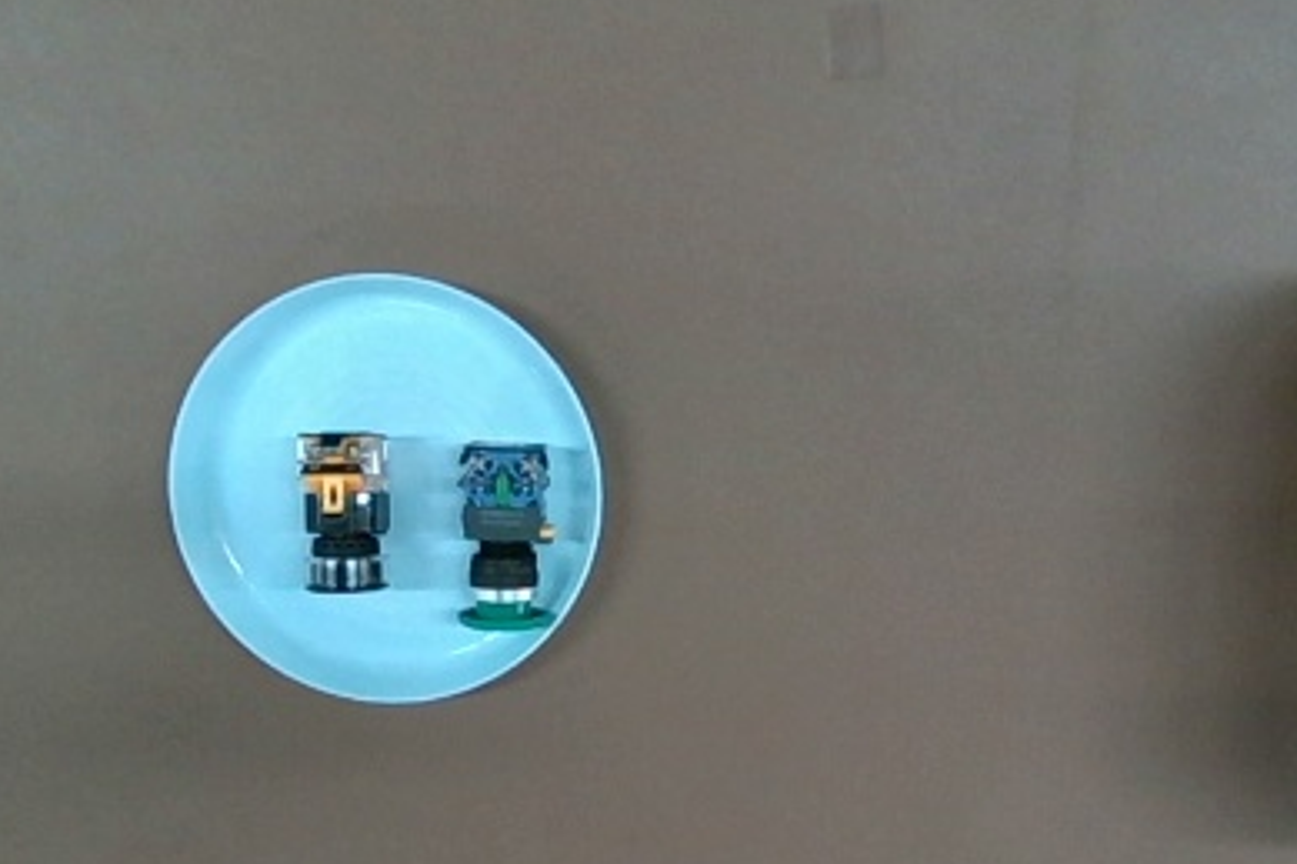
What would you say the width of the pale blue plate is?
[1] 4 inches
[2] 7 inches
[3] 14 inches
2

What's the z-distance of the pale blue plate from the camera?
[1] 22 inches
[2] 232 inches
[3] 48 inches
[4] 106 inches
1

